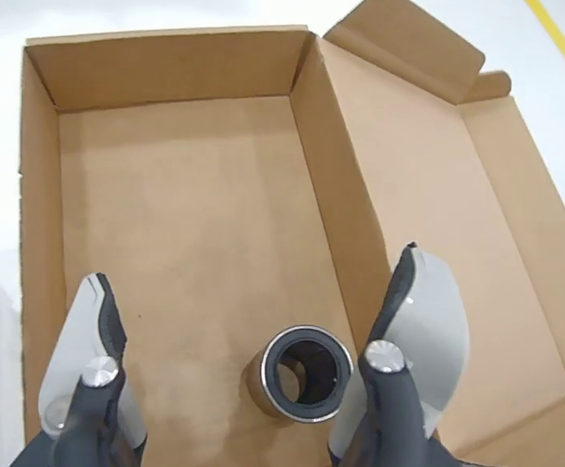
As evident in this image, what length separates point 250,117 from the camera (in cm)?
34.3

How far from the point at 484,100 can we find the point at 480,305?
0.258 m

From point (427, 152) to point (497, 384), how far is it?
189mm

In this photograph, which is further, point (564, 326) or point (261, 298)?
point (564, 326)

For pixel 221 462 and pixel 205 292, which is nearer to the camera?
pixel 221 462

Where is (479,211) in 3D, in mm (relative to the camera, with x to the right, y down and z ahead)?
(177, -19, 354)

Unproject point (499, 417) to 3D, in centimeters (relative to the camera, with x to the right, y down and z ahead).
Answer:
(13.9, 11.8, 23.7)

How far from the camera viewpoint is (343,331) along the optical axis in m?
0.282

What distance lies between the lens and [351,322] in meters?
0.282

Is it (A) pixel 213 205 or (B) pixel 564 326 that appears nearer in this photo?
(A) pixel 213 205

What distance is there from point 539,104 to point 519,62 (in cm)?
19.4

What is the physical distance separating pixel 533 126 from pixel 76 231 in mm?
1559

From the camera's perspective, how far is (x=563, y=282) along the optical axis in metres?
0.357

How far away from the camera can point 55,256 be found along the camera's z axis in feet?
0.815

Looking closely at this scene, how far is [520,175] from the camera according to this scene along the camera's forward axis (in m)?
0.398

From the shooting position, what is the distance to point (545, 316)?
34.6 cm

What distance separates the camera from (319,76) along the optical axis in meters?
0.305

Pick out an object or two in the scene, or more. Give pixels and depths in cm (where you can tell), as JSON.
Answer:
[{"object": "bearing ring", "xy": [271, 398]}, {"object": "cardboard box", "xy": [190, 223], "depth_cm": 29.3}]
